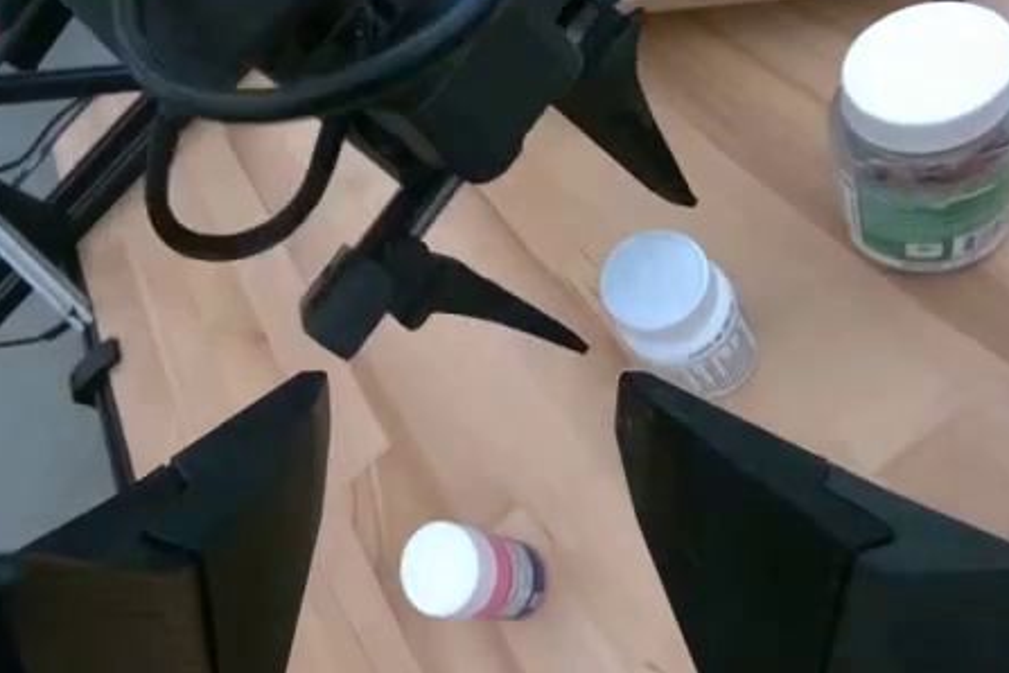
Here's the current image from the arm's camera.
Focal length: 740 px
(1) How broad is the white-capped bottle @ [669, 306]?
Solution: 4.9 centimeters.
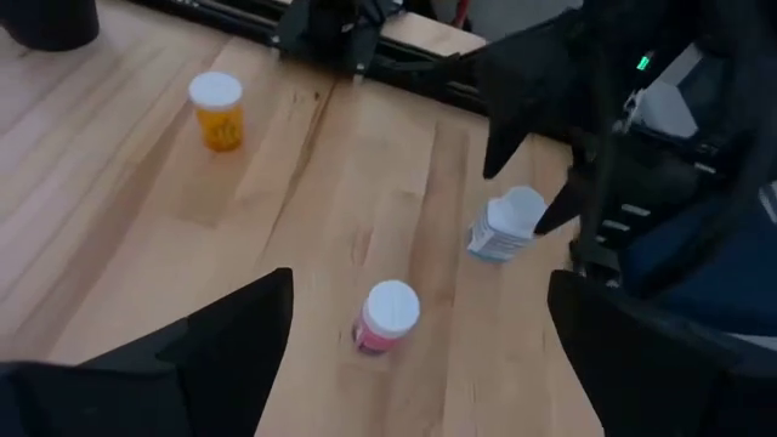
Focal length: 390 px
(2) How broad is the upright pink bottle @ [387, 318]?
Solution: 3.7 centimeters.
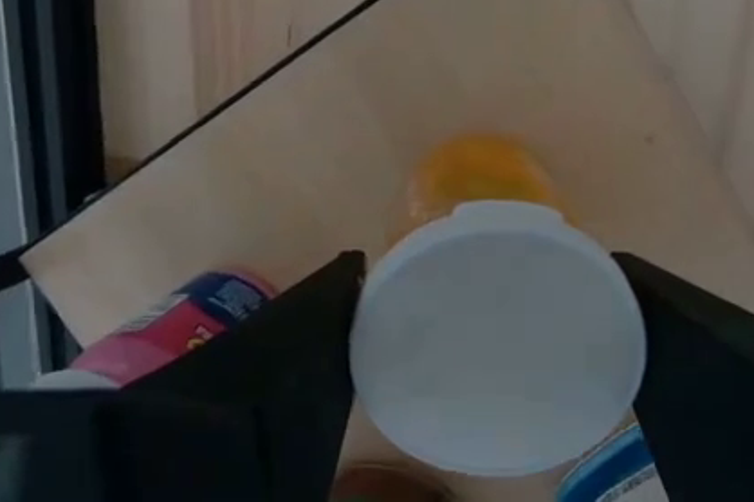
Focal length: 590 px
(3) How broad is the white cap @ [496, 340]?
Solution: 4.4 centimeters.
